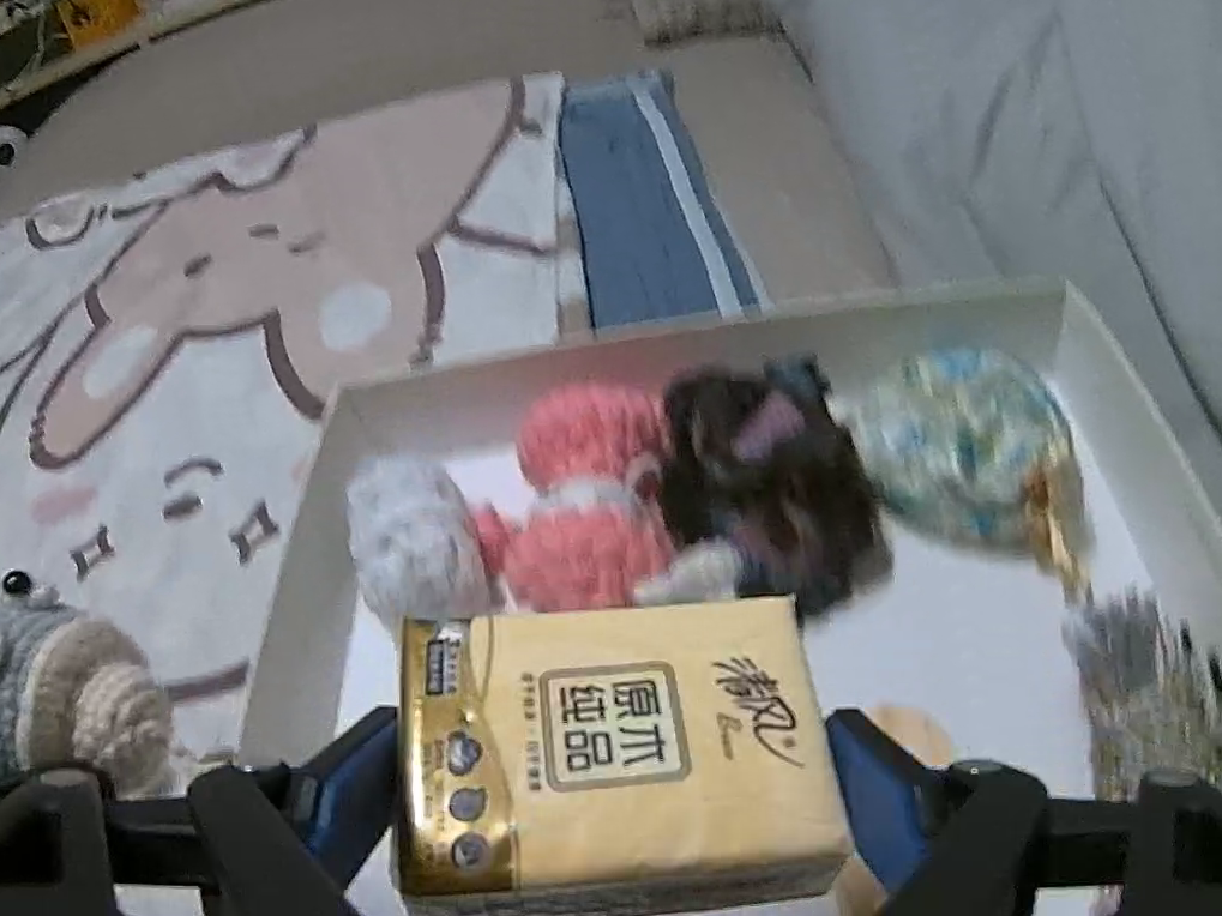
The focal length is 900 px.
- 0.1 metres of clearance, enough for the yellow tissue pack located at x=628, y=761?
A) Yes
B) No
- A
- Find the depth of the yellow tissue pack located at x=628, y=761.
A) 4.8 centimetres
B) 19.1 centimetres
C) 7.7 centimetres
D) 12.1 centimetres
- D
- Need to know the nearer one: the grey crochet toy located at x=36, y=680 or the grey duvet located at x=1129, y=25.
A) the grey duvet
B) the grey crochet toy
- B
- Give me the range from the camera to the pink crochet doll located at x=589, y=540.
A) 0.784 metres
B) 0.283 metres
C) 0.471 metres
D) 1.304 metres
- B
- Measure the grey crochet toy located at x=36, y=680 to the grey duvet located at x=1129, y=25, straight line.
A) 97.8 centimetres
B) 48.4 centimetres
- B
